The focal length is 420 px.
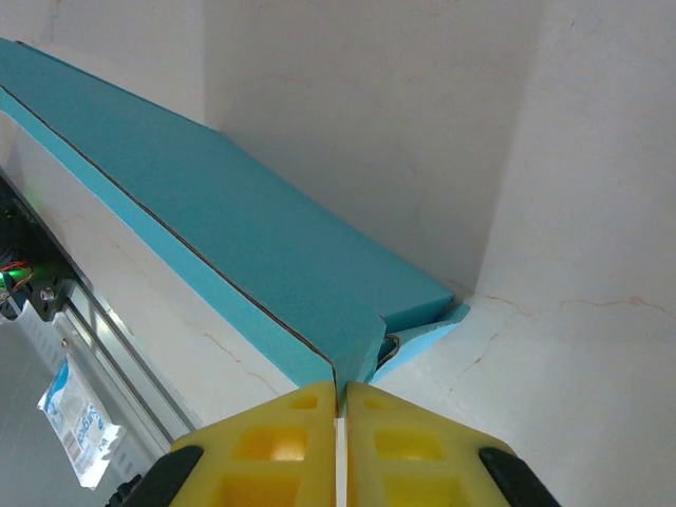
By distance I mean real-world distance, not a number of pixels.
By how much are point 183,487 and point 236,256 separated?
70mm

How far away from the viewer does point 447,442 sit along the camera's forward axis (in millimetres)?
66

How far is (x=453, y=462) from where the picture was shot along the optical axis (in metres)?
0.061

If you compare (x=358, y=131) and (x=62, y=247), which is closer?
(x=358, y=131)

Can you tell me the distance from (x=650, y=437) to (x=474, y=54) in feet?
0.639

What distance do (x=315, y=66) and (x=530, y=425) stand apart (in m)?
0.231

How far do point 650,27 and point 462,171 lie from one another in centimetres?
9.3

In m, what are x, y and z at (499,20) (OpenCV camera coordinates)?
(0.079, -0.112, 0.198)

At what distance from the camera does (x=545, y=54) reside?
190mm

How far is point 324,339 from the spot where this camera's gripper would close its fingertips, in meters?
0.015

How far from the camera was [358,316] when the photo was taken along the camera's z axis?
0.111 m

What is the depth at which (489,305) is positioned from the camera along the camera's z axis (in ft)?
0.692

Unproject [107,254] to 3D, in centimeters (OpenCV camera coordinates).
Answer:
(-20.3, 0.0, 36.7)

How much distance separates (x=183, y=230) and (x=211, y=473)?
2.99 inches

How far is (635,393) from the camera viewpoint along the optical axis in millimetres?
183

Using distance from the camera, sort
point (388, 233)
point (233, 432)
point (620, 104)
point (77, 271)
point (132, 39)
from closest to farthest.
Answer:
point (233, 432)
point (620, 104)
point (388, 233)
point (132, 39)
point (77, 271)

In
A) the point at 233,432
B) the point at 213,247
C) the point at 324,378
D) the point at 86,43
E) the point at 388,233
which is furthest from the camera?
the point at 86,43

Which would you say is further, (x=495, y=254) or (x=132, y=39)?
(x=132, y=39)

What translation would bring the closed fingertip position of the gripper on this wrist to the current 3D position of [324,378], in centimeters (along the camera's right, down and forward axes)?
(-0.4, -0.5, 0.2)

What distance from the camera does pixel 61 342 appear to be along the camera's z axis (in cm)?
40.8

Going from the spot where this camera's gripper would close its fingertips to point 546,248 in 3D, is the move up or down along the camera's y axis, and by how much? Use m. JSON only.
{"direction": "up", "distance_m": 0.036}

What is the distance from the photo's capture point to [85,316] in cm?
39.4

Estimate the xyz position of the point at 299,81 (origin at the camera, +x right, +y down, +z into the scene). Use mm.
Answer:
(-22, -106, 255)

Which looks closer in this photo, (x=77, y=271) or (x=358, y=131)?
(x=358, y=131)

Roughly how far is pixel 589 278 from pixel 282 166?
18.2 cm

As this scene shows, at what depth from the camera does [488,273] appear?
210mm

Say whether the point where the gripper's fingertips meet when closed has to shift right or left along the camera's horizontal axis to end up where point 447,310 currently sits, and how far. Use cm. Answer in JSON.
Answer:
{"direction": "right", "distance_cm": 5.6}
